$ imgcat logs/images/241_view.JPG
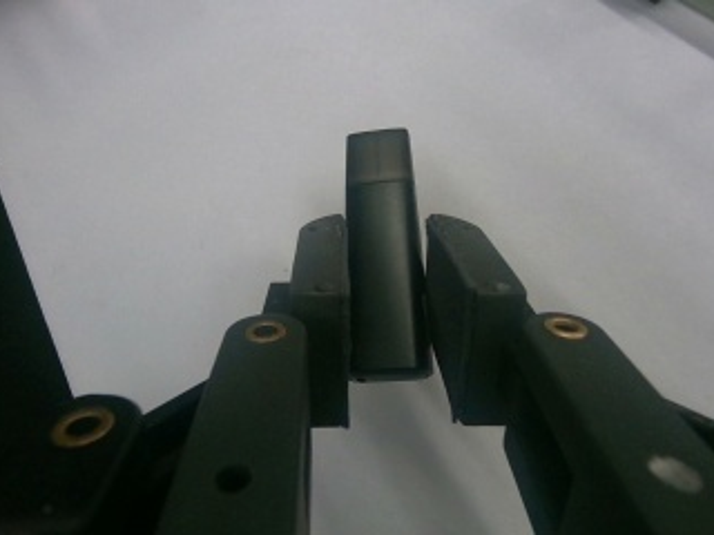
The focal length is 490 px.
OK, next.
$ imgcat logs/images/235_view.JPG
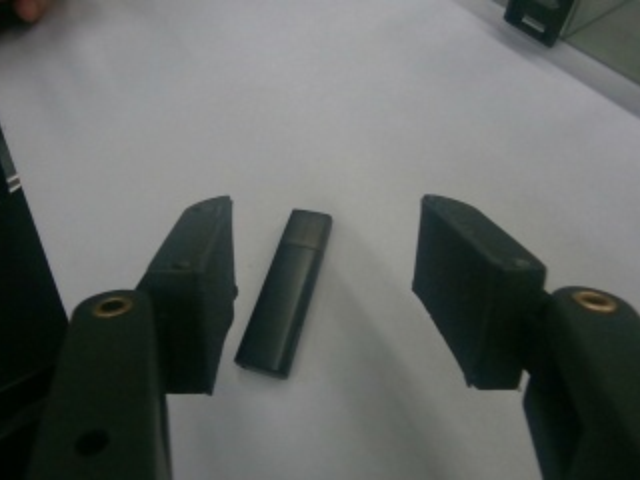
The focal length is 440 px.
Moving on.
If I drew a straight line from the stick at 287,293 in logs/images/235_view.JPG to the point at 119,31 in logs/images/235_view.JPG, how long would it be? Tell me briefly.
My estimate is 206 mm.
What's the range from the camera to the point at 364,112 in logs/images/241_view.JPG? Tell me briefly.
171 mm or so.
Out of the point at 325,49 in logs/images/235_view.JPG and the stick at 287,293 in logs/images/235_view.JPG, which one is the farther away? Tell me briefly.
The point at 325,49 in logs/images/235_view.JPG is further.
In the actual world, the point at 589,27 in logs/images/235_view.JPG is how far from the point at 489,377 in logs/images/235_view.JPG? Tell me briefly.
Best guess: 174 mm.
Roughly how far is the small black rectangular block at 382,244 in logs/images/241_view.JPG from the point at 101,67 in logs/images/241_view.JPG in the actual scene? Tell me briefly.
Approximately 161 mm.
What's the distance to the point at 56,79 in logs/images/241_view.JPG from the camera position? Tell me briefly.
Close to 198 mm.
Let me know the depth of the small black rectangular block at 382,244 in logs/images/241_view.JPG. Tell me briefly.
Estimated at 111 mm.
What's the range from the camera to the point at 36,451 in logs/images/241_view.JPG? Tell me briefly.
Roughly 56 mm from the viewpoint.
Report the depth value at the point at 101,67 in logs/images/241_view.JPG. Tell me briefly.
The point at 101,67 in logs/images/241_view.JPG sits about 198 mm away.
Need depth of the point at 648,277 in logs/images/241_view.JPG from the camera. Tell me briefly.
Depth: 132 mm.
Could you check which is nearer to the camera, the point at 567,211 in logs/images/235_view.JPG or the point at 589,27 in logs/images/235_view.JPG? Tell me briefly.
The point at 567,211 in logs/images/235_view.JPG is nearer.
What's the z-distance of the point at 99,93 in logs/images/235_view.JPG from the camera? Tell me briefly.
It's 224 mm away.
